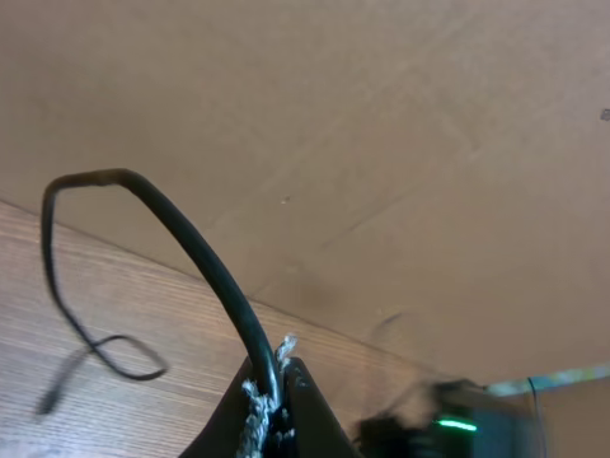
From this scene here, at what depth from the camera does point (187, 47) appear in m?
0.346

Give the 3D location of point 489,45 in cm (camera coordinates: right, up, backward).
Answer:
(15.1, 15.1, -34.6)

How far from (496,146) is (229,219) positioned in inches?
12.38

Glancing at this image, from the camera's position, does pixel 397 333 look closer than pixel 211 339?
No

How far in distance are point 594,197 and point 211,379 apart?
0.528 m

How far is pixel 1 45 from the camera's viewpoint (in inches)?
13.44

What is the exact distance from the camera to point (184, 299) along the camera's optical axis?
0.599 meters

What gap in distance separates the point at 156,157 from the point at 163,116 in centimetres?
5.6

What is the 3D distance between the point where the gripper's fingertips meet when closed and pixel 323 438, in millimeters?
37

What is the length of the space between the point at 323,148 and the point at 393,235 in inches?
7.02

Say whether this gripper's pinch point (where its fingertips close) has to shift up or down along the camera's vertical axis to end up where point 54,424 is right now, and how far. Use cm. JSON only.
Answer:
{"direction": "down", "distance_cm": 17.6}

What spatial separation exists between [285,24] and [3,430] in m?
0.471

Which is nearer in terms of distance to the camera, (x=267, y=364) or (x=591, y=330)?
(x=267, y=364)

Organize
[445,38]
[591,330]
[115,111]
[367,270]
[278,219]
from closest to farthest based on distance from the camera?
[445,38] < [115,111] < [278,219] < [367,270] < [591,330]

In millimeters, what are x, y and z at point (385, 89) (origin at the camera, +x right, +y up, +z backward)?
(72, 126, -378)

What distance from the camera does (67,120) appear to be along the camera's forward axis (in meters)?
0.403

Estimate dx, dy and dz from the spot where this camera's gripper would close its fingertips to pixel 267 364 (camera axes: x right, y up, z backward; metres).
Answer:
(-0.001, 0.007, 0.013)

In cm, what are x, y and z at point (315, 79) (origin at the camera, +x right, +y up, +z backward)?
(0.9, 13.4, -37.1)

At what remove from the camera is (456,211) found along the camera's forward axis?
0.510 metres

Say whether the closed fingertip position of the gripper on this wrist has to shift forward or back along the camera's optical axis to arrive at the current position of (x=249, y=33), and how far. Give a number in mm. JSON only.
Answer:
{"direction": "forward", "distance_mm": 242}

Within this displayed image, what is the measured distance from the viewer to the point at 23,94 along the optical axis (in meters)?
0.379

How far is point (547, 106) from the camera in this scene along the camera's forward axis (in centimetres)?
39.3

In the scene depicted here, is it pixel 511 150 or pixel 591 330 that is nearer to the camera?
pixel 511 150

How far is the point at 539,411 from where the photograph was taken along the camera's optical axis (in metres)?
0.961

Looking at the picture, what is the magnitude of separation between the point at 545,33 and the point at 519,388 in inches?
35.68

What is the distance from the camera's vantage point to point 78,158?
443 mm

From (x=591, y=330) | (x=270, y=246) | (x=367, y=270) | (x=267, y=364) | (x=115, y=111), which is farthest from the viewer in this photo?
(x=591, y=330)
